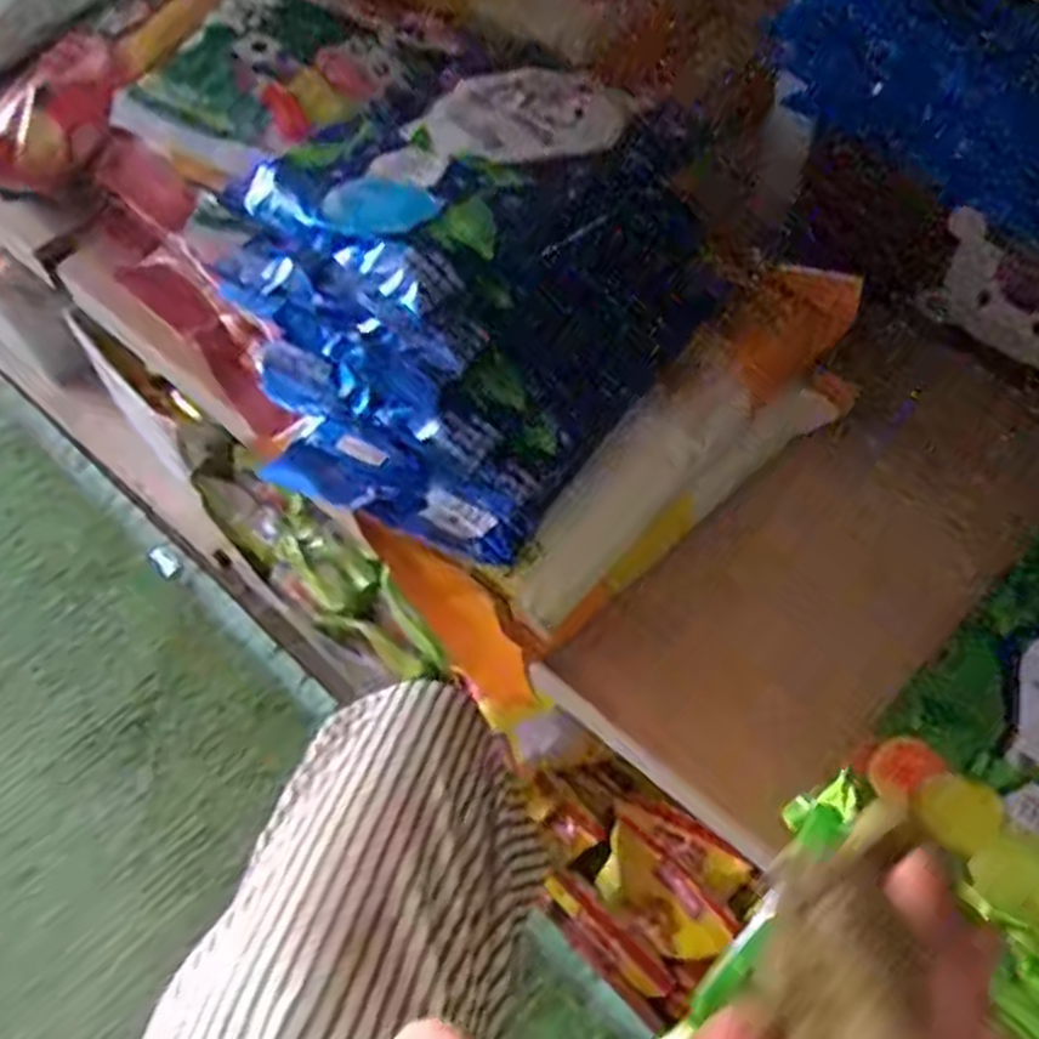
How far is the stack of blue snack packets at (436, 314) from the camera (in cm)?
43.7
